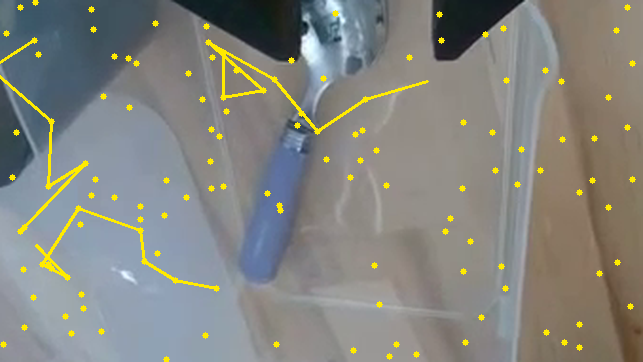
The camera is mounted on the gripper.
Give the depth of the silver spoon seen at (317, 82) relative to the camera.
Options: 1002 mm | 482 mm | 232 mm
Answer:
232 mm
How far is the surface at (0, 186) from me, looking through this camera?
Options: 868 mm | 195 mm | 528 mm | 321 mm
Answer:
195 mm
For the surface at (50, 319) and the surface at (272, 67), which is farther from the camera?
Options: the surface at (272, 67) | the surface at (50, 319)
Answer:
the surface at (50, 319)
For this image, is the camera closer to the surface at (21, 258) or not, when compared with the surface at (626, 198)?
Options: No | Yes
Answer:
No
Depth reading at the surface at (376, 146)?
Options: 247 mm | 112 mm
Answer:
247 mm
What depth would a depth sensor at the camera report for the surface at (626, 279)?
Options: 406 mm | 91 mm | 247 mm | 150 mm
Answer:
247 mm
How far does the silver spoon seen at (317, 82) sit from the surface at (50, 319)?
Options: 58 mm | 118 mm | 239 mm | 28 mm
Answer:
239 mm
